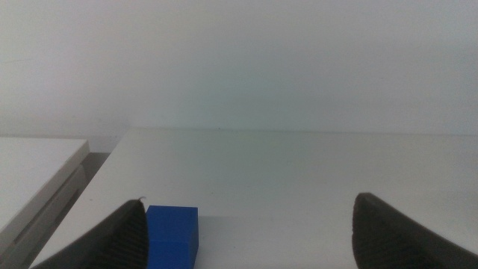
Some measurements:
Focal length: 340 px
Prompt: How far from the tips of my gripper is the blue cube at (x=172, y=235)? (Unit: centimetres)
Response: roughly 21.0 cm

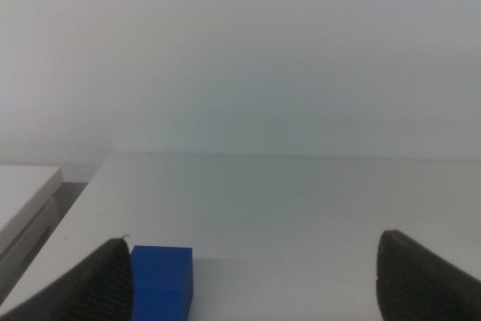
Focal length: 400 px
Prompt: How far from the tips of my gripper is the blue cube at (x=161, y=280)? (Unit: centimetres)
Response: roughly 21.1 cm

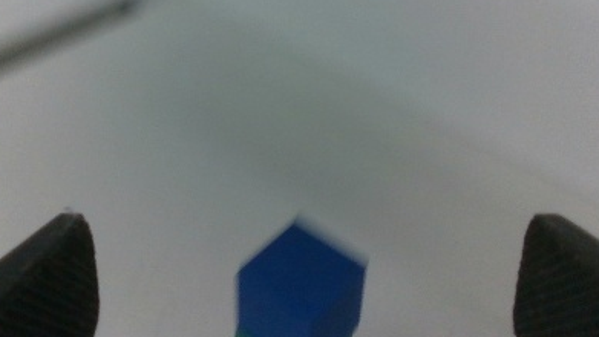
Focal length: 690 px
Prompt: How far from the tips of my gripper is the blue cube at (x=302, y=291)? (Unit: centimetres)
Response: roughly 23.2 cm

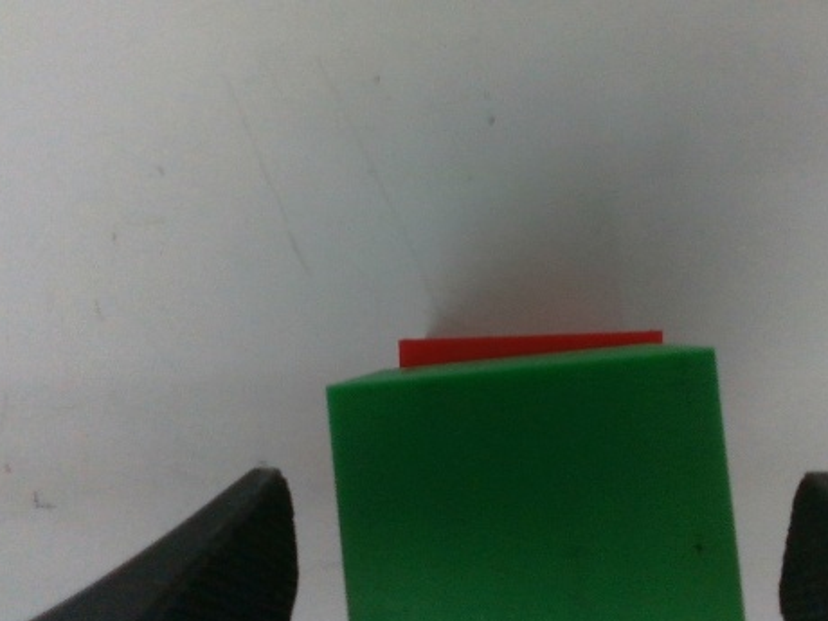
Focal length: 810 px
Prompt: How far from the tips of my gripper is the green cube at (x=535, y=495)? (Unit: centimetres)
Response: roughly 1.1 cm

